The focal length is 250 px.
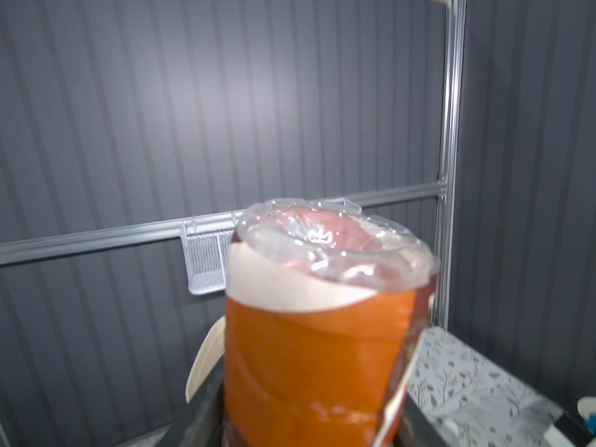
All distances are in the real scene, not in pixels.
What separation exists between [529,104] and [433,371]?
0.668 metres

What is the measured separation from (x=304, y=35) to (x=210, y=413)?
0.673 metres

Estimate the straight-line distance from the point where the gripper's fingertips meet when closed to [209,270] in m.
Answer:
0.419

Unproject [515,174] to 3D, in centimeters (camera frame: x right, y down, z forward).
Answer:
(54.2, -11.5, 62.3)

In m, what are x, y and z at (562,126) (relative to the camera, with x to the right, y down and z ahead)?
(0.559, -0.192, 0.528)

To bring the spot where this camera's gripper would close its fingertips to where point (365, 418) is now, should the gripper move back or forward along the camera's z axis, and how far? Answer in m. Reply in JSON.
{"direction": "back", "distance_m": 0.037}

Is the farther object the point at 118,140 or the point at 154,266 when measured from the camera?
the point at 154,266

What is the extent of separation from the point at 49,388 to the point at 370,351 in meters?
0.782

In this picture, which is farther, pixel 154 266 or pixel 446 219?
pixel 446 219

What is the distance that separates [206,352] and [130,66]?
0.513 metres

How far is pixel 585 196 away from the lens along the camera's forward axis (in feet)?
1.683

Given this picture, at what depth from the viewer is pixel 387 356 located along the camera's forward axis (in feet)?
0.183

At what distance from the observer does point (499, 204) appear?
0.669 metres

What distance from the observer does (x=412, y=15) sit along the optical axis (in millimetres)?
658

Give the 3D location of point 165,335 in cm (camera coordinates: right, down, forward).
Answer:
(-31.5, 24.8, 59.5)

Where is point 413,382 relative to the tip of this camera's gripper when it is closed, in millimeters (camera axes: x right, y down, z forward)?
(306, 343, 569)

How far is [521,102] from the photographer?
1.933ft

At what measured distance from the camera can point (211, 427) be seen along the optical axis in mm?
73

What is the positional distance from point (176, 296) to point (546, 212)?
0.877 m

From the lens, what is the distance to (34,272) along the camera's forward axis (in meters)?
0.485

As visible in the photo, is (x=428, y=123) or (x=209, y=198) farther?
(x=428, y=123)

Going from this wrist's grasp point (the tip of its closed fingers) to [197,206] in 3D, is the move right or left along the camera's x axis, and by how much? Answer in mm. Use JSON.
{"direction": "left", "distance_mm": 227}

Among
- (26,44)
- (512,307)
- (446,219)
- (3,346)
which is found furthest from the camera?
(446,219)

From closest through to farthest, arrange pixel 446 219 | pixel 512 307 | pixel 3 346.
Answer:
pixel 3 346, pixel 512 307, pixel 446 219

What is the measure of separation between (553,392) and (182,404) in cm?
93.5

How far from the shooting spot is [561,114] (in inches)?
20.72

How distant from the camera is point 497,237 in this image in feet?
2.255
